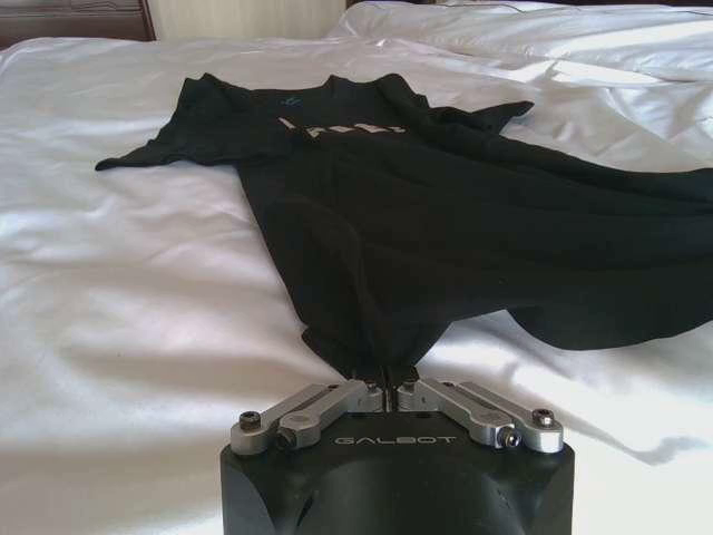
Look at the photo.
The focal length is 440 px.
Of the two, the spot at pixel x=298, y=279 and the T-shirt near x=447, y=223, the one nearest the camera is the spot at pixel x=298, y=279.
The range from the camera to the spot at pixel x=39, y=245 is 12.1 inches.
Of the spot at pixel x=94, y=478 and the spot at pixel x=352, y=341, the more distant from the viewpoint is the spot at pixel x=352, y=341.
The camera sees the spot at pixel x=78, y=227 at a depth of 12.8 inches.
